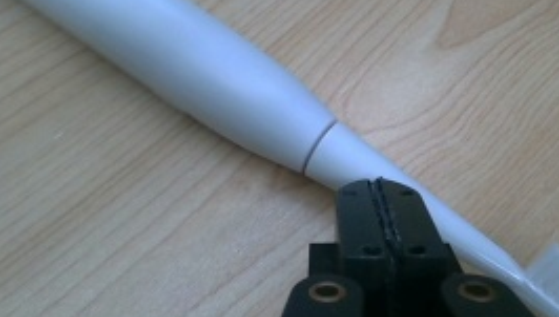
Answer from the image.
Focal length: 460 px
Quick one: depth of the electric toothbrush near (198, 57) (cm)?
Estimated at 11.9 centimetres.

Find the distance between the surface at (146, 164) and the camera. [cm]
I'd estimate 12.5 centimetres.

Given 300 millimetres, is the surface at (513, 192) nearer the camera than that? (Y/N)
Y.

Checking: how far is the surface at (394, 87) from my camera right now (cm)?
About 13.6 centimetres from the camera.

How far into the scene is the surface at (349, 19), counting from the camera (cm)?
Approximately 14.5 centimetres.

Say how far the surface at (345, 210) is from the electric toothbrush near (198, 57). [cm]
5.7 centimetres or so.

